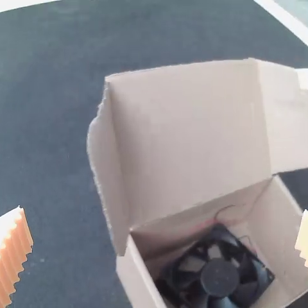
pixel (109,108) camera distance - 273 mm
distance from camera to pixel (261,157) - 351 mm
distant one of pixel (69,28), pixel (244,290) - Pixel (69,28)
pixel (264,16) depth from viewpoint - 880 mm
measured depth of pixel (61,50) - 605 mm
